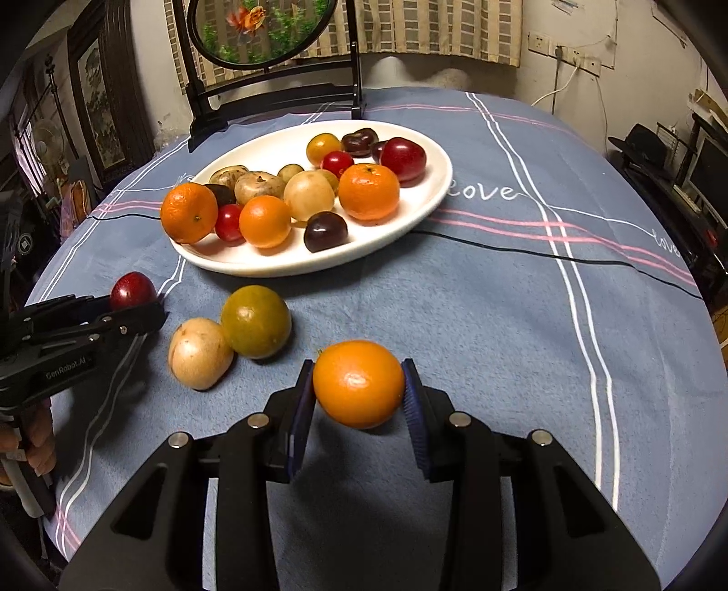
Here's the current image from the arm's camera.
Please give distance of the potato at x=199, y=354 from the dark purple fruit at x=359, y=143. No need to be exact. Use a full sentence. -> The direct distance between the potato at x=199, y=354 and the dark purple fruit at x=359, y=143 works out to 251 mm.
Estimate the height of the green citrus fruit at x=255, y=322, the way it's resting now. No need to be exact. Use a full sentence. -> In this pose, the height of the green citrus fruit at x=255, y=322 is 30 mm.
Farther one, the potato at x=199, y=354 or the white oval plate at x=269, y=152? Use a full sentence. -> In terms of distance to the camera, between the potato at x=199, y=354 and the white oval plate at x=269, y=152 the larger belongs to the white oval plate.
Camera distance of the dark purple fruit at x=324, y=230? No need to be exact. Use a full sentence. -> By my estimate, the dark purple fruit at x=324, y=230 is 168 mm from the camera.
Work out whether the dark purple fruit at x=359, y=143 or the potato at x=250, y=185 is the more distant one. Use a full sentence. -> Between the dark purple fruit at x=359, y=143 and the potato at x=250, y=185, the one lying at greater depth is the dark purple fruit.
